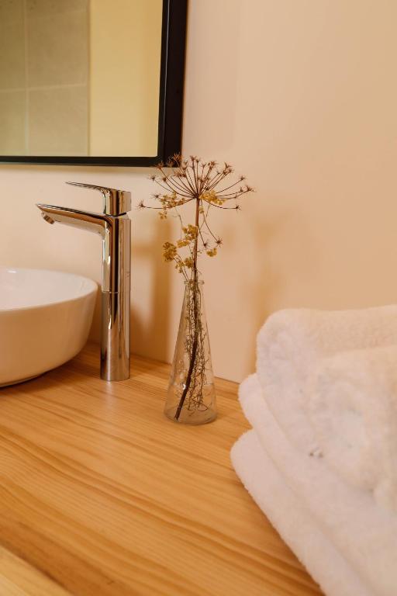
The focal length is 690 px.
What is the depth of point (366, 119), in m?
0.95
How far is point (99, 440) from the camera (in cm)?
92.8
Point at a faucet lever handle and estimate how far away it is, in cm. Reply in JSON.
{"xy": [110, 198], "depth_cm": 105.2}
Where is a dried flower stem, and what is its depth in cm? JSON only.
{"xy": [195, 244], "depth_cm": 95.1}
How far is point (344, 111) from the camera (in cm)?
96.7
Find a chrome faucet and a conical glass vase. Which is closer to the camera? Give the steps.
Chrome faucet: at (112, 272), depth ≈ 107.2 cm
Conical glass vase: at (192, 365), depth ≈ 96.5 cm
Depths: 96.5 < 107.2
Closer: conical glass vase
